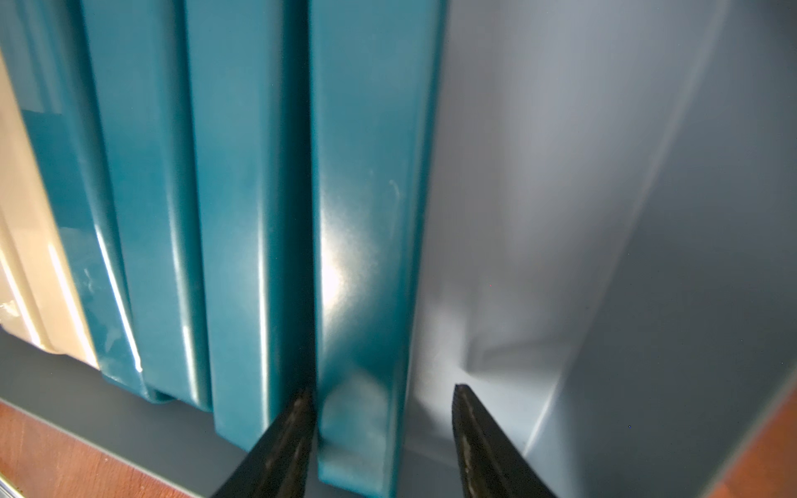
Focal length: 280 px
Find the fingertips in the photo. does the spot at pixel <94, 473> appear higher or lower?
lower
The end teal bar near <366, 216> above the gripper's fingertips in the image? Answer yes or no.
yes
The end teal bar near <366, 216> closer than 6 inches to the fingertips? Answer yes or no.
yes
